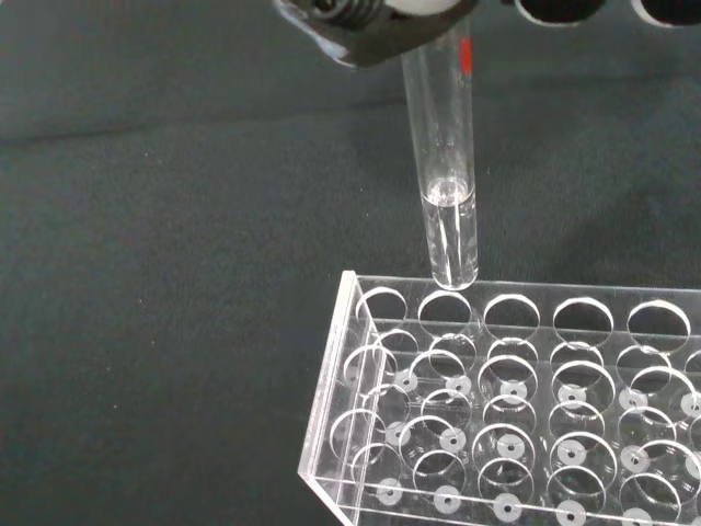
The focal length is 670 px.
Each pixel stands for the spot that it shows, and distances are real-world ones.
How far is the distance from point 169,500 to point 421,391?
12.2cm

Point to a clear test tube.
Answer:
(446, 186)

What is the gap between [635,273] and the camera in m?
0.316

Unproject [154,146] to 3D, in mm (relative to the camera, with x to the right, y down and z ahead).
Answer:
(-128, -76, 434)

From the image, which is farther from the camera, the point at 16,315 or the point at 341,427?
the point at 16,315

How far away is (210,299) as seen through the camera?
0.357 meters

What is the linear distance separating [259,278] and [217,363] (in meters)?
0.051

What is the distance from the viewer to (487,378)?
295mm

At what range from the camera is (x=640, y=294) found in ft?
0.770

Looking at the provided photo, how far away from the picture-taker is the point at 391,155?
388mm

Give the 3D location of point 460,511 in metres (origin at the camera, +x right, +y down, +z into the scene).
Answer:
(0.043, 0.100, 0.271)

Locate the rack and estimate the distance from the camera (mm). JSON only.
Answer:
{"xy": [515, 407], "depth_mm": 288}

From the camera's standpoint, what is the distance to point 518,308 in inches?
12.07

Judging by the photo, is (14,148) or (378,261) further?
(14,148)

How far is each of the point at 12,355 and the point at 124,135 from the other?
16.1cm

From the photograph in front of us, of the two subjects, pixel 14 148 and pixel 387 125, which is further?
pixel 14 148

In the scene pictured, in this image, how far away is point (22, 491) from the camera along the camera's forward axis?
31.7cm

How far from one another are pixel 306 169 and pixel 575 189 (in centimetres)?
15.2

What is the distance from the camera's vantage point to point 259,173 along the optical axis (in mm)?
401
